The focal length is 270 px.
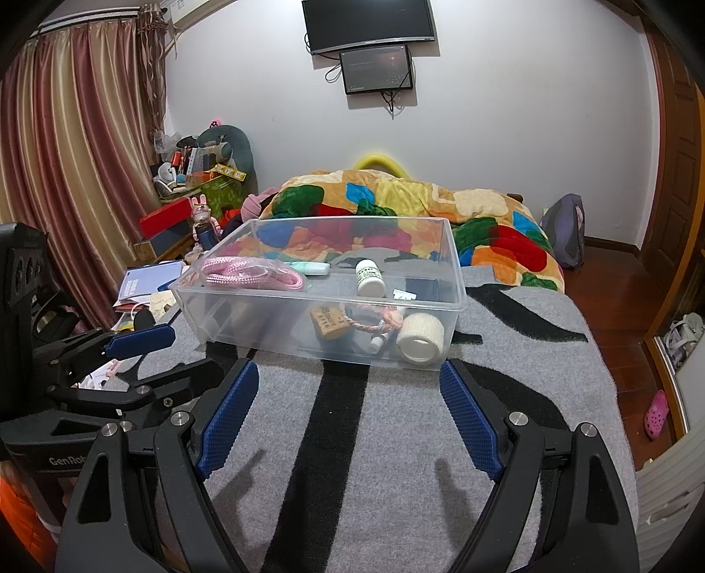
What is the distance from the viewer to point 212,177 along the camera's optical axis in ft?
4.900

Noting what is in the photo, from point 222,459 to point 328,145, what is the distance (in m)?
1.795

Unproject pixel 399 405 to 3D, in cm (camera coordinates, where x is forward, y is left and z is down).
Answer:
(18.9, -4.0, 8.4)

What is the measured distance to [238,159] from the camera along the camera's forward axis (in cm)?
158.7

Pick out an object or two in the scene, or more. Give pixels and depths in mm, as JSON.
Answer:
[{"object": "wooden tag", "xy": [328, 321], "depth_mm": 202}, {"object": "small white bottle", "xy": [369, 277], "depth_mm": 276}, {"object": "patchwork quilt", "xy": [397, 199], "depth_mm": 817}]

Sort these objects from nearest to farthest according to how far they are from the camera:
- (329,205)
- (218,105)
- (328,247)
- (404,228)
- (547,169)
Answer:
(404,228), (328,247), (329,205), (547,169), (218,105)

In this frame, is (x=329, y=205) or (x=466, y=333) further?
(x=329, y=205)

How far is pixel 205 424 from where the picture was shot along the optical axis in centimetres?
6.7

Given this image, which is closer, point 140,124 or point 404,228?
point 404,228

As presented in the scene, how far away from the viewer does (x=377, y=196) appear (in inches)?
32.40

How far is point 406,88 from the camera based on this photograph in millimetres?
1183

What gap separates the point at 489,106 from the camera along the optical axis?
3.751 ft

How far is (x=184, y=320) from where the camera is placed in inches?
11.85

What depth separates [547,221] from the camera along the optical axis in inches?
51.41

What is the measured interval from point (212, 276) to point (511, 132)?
5.759 ft

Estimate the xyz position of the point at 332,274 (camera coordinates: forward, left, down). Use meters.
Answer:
(0.346, 0.017, -0.023)

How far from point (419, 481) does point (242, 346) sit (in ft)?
0.667

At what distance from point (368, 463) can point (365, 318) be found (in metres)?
0.102
